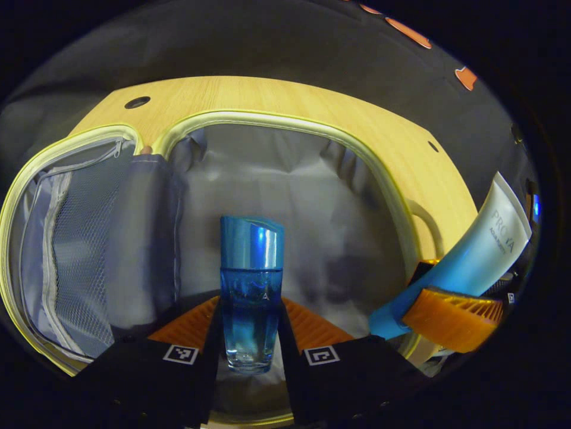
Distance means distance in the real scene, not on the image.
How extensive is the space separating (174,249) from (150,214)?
0.168 feet

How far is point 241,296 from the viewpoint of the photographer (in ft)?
0.340

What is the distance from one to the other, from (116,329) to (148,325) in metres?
0.023

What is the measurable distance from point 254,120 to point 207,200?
10.4 centimetres

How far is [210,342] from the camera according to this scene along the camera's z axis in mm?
69

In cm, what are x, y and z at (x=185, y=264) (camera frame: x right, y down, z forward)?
(-8.7, 5.1, 14.6)

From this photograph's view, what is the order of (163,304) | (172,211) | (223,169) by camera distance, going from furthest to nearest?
(223,169), (172,211), (163,304)

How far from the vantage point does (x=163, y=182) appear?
0.120 meters

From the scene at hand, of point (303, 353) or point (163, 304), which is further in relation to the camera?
point (163, 304)

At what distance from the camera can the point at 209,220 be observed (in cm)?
17.3

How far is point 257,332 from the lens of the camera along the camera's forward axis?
103 millimetres

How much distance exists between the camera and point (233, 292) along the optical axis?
0.340 feet

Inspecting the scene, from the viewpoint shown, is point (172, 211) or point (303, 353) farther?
point (172, 211)

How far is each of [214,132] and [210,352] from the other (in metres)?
0.200

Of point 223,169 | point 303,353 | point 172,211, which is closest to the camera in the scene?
point 303,353

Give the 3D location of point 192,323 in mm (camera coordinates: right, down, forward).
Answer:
(-50, 72, 82)

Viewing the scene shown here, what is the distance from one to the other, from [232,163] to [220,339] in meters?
0.191

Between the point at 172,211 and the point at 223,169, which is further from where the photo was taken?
the point at 223,169

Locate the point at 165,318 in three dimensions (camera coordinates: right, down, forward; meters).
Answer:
(-0.076, 0.080, 0.090)

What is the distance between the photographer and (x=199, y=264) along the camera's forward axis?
15.1cm

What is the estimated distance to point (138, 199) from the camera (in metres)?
0.096

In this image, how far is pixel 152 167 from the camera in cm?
10.9
